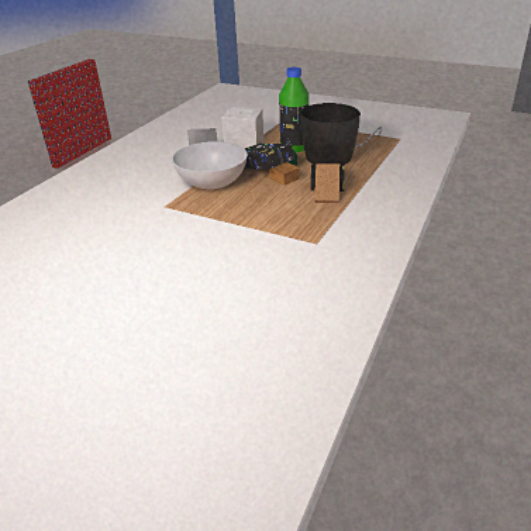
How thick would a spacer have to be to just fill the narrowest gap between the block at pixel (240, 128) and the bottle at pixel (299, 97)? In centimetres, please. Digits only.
5
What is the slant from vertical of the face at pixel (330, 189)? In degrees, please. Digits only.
60
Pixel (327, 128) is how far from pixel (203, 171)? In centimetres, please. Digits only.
26
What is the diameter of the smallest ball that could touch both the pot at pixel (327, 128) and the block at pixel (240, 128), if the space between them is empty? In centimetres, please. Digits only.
10
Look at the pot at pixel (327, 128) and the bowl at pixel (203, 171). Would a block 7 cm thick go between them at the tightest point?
Yep
